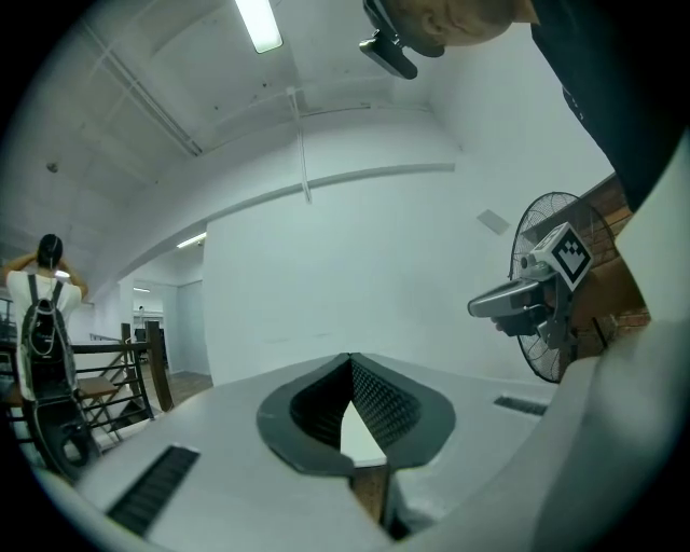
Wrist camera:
**depth of the spot at column 424, row 361
(a) 17.0 cm
(b) 88.1 cm
(c) 29.4 cm
(d) 50.9 cm**
b

**Of the spot at column 375, row 386 and the spot at column 445, row 257, which one is farther from the camera?
(a) the spot at column 375, row 386
(b) the spot at column 445, row 257**
b

**Q: distance between the spot at column 375, row 386 and the spot at column 473, row 218?
(a) 82.4 cm
(b) 452.8 cm
(c) 145.4 cm
(d) 256.6 cm**
c

**How far does the camera sit from the spot at column 446, row 219?
(a) 68.9 cm
(b) 105.7 cm
(c) 162.1 cm
(d) 248.7 cm**
b

**Range to the spot at column 413, row 187?
(a) 50.5 cm
(b) 113.6 cm
(c) 75.7 cm**
b

